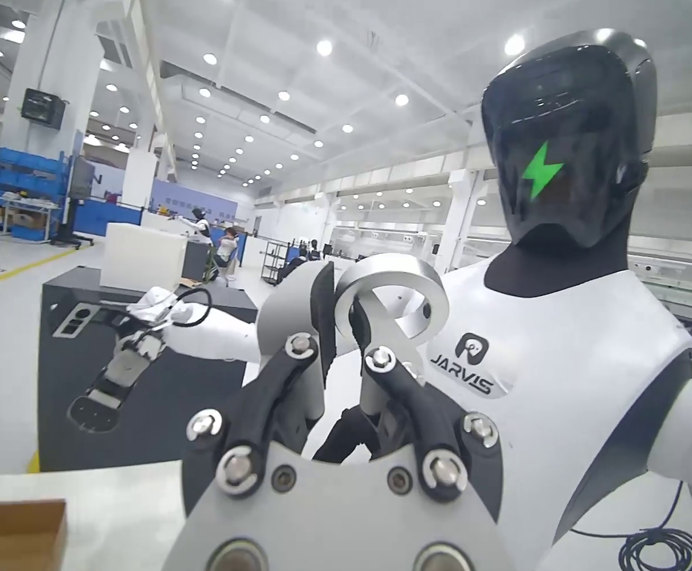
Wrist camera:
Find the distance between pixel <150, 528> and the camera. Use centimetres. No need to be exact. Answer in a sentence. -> From the viewpoint of this photo, pixel <150, 528> is 44 centimetres away.
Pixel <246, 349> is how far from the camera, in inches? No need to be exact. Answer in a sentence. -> The estimated depth of pixel <246, 349> from the camera is 23 inches.
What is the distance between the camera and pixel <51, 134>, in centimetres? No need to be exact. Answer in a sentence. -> Pixel <51, 134> appears at a camera distance of 441 centimetres.
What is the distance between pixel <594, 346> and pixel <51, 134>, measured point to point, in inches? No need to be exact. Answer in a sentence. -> Pixel <594, 346> and pixel <51, 134> are 295 inches apart.
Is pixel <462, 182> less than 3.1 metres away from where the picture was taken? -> Nope.
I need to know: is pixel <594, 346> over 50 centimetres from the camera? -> Nope.
